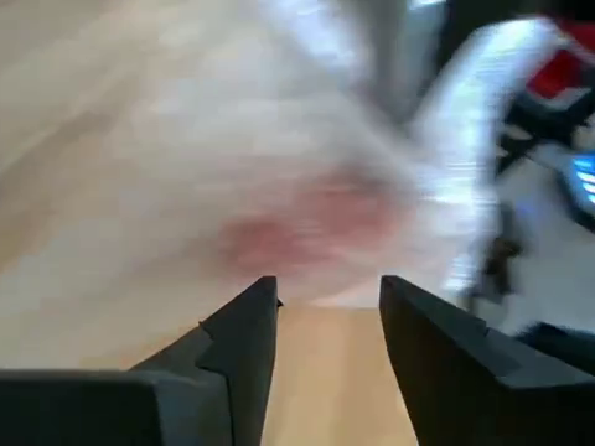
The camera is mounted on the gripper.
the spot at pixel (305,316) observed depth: 9.7 inches.
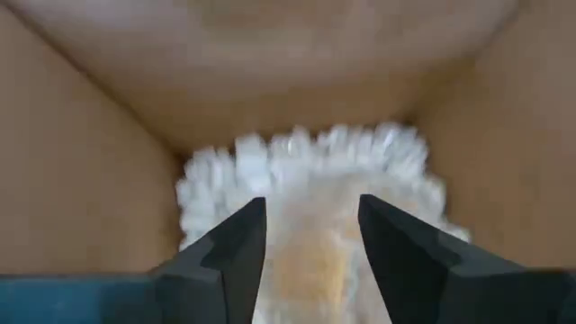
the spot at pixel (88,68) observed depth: 5.8 inches.
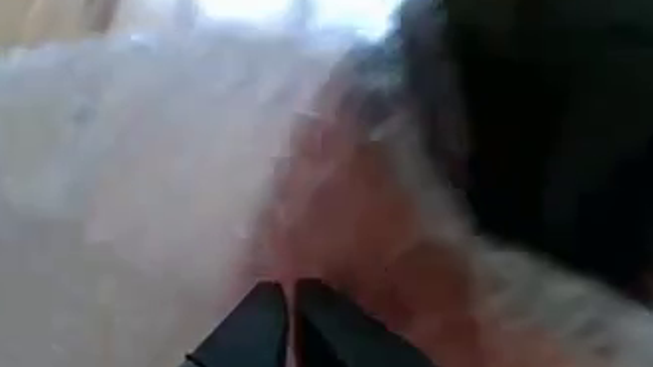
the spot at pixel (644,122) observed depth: 4.4 inches.
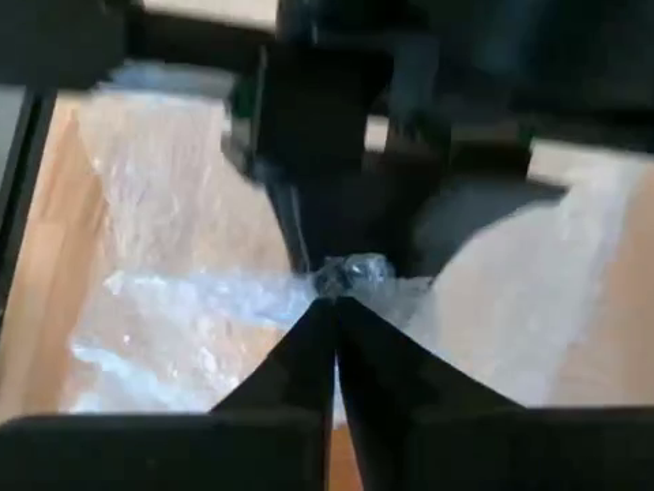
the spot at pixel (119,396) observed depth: 9.5 inches.
